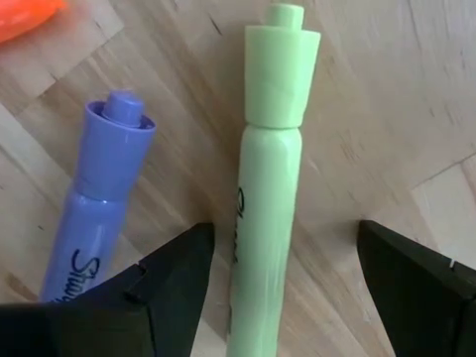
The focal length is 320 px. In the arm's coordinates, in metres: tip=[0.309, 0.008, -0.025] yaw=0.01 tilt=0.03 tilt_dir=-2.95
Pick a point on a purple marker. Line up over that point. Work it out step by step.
Purple marker: at (98, 198)
Where the gripper would land: (286, 234)
Gap right in the image ~ -0.049 m
Gap up in the image ~ 0.022 m
Image right, in the arm's axes = (cos(yaw), sin(yaw)) = (cos(0.01), sin(0.01)) = (1.000, 0.010)
Image up, in the arm's axes = (-sin(yaw), cos(yaw)) = (-0.010, 1.000)
Move = gap right * image right + gap up * image up = -0.049 * (1.000, 0.010) + 0.022 * (-0.010, 1.000) = (-0.049, 0.022) m
New position = tip + move = (0.309, 0.008) + (-0.049, 0.022) = (0.260, 0.030) m
Length of the move = sqrt((-0.049)**2 + 0.022**2) = 0.054 m
Lined up to begin with (within 0.02 m)? 0.054 >= 0.02, so no
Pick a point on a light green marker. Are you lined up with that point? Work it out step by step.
Light green marker: at (266, 178)
Where the gripper would land: (286, 234)
Gap right in the image ~ -0.008 m
Gap up in the image ~ 0.030 m
Image right, in the arm's axes = (cos(yaw), sin(yaw)) = (cos(0.01), sin(0.01)) = (1.000, 0.010)
Image up, in the arm's axes = (-sin(yaw), cos(yaw)) = (-0.010, 1.000)
Move = gap right * image right + gap up * image up = -0.008 * (1.000, 0.010) + 0.030 * (-0.010, 1.000) = (-0.008, 0.030) m
New position = tip + move = (0.309, 0.008) + (-0.008, 0.030) = (0.301, 0.038) m
Length of the move = sqrt((-0.008)**2 + 0.030**2) = 0.031 m
Lined up (within 0.02 m)? 0.031 >= 0.02, so no
